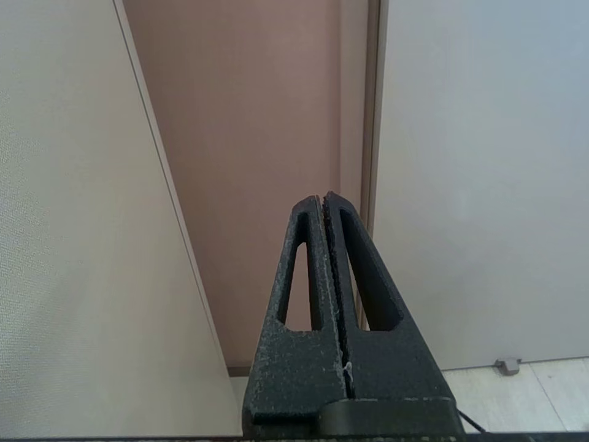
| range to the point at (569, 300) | 74.5 cm |
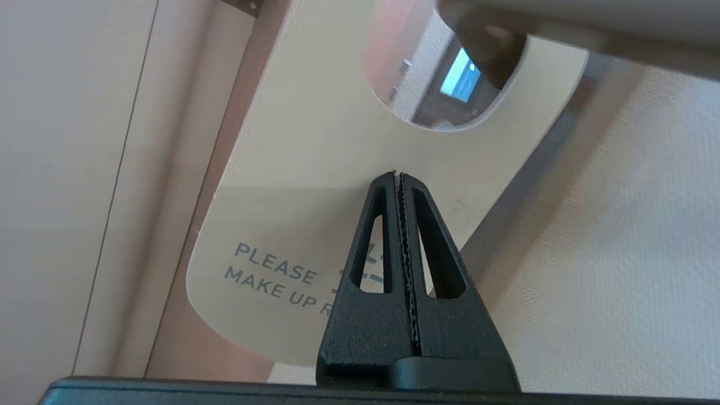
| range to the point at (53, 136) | 35.1 cm |
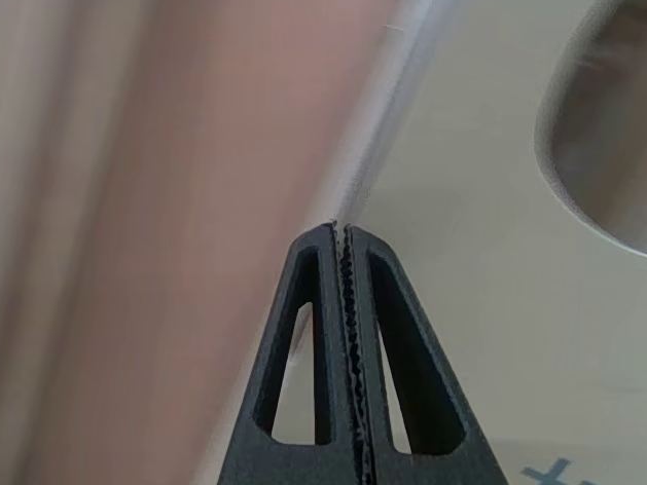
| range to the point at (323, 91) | 34.2 cm |
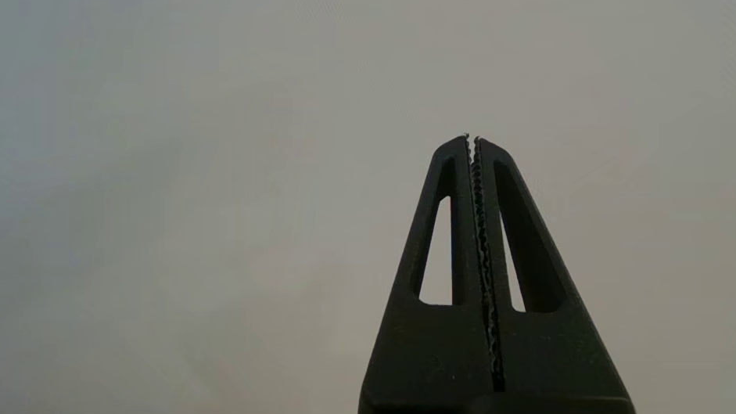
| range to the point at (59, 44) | 23.2 cm |
